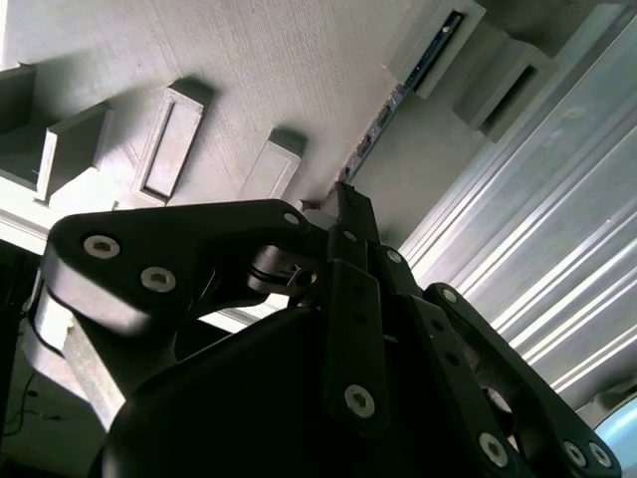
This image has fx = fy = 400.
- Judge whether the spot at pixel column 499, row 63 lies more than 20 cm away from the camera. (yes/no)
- no
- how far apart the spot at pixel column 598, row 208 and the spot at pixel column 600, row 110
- 5 cm
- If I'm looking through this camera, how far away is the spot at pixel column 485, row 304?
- 24 cm
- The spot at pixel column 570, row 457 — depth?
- 8 cm
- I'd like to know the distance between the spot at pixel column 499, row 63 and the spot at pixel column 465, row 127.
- 3 cm
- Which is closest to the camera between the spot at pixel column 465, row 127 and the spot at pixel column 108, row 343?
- the spot at pixel column 108, row 343
